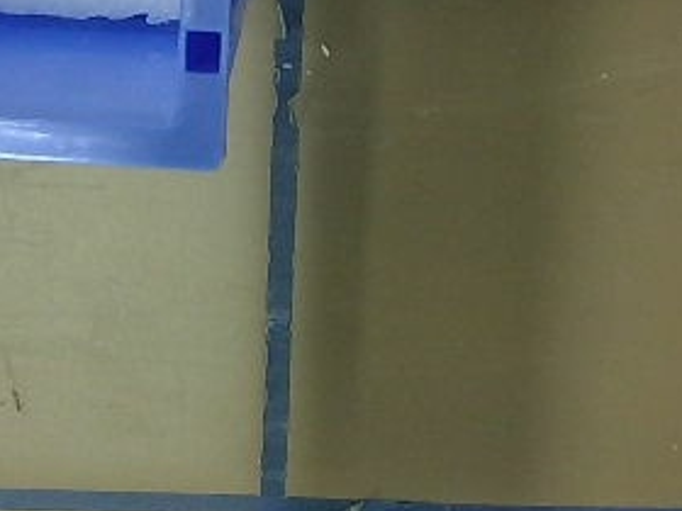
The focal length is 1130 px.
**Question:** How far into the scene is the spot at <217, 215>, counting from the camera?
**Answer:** 42.0 cm

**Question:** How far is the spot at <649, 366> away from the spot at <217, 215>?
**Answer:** 17.7 cm

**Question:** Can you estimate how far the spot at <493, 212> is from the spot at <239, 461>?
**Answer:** 14.3 cm

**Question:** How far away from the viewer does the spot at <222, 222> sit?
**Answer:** 42.1 cm

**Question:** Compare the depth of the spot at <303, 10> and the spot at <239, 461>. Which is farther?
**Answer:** the spot at <239, 461>

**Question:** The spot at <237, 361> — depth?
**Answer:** 44.3 cm

